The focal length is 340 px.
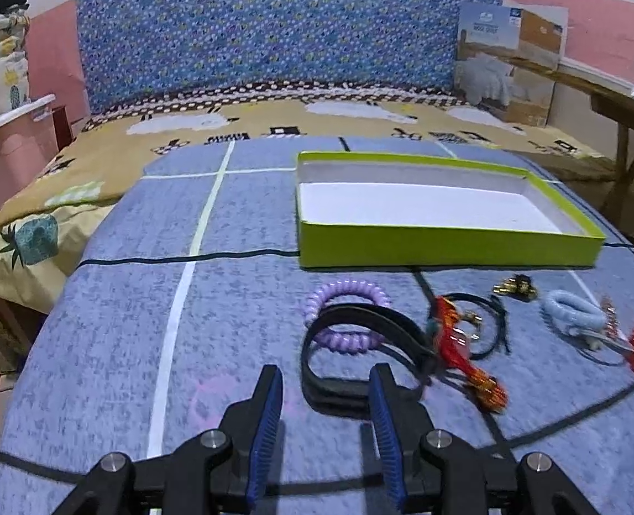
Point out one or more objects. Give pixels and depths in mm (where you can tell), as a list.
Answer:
- black band (338, 396)
- pale blue coil ring (572, 313)
- purple coil ring (345, 288)
- lime-green tray (445, 246): 226 mm
- red tassel charm (462, 354): 158 mm

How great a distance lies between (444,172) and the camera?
0.352 m

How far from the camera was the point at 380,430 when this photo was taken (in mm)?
89

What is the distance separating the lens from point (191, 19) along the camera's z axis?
106.8 centimetres

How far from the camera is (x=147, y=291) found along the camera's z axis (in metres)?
0.203

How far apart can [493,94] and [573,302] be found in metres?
1.353

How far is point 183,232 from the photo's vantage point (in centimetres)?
26.7

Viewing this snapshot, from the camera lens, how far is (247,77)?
1279 mm

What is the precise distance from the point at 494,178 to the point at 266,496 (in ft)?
1.267

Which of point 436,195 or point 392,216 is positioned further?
point 436,195

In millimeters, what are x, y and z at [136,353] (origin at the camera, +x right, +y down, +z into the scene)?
(-100, 51, 164)

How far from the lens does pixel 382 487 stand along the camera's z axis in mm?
111

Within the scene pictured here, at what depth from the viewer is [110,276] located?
21.4 centimetres

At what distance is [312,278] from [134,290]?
0.121 m

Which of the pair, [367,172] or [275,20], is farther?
[275,20]

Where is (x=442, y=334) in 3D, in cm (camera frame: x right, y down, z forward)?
(6.4, 3.9, 16.3)

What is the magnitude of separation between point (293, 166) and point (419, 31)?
1.384m

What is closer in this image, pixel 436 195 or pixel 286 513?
pixel 286 513
